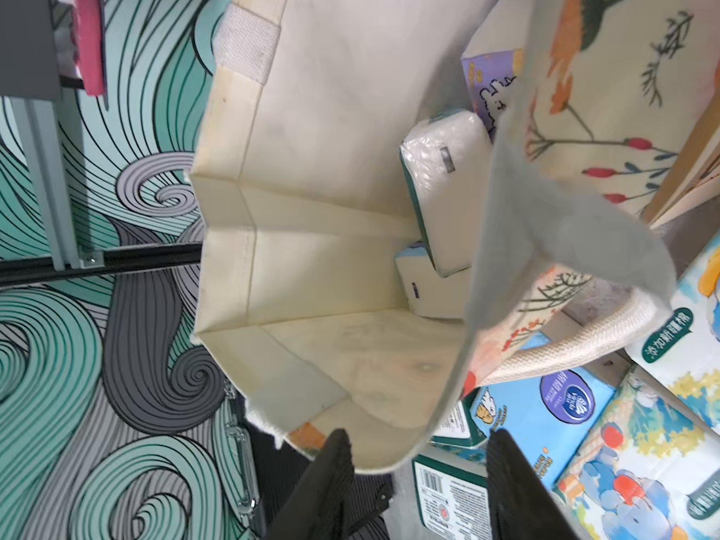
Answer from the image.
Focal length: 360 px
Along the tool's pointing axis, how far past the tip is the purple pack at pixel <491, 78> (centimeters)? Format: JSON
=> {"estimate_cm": 17.5}
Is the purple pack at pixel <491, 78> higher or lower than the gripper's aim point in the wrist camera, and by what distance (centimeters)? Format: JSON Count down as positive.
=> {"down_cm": -7.2}
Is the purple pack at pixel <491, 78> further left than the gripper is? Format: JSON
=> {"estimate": false}
